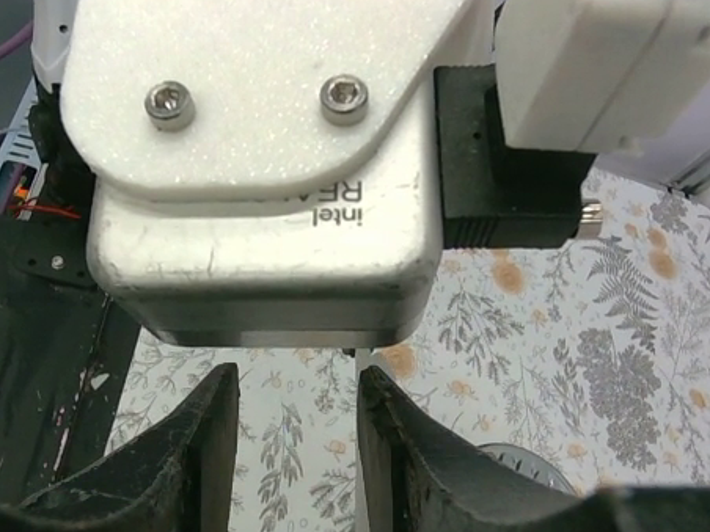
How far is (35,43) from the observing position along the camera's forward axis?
1.320ft

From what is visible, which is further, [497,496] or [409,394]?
[409,394]

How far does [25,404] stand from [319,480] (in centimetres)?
23.7

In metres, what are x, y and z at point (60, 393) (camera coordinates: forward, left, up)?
(0.450, 0.227, -0.098)

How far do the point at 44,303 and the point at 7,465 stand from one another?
13.1 centimetres

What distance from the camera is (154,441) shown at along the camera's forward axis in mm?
93

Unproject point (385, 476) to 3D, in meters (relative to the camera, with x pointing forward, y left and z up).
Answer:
(0.098, -0.005, -0.034)

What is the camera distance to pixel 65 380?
1.496ft

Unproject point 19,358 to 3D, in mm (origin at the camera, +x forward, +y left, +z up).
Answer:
(449, 258, -71)

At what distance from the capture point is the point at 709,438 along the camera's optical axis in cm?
67.4

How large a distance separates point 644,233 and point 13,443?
746mm

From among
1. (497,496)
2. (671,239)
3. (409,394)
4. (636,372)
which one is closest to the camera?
(497,496)

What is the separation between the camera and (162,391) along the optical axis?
482 mm

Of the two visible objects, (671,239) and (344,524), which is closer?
(344,524)

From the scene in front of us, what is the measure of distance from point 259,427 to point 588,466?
0.325 metres

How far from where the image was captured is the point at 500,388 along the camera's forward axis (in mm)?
606

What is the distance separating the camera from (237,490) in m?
0.465

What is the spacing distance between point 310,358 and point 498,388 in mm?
193

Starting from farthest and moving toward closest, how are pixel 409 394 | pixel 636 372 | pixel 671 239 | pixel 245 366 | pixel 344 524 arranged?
1. pixel 671 239
2. pixel 636 372
3. pixel 409 394
4. pixel 245 366
5. pixel 344 524

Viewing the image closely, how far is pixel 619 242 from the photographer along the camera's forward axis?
78.3 cm

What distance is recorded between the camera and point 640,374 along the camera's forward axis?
684 millimetres

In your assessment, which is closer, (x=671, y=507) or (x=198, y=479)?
(x=671, y=507)

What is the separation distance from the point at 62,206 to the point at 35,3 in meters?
0.179
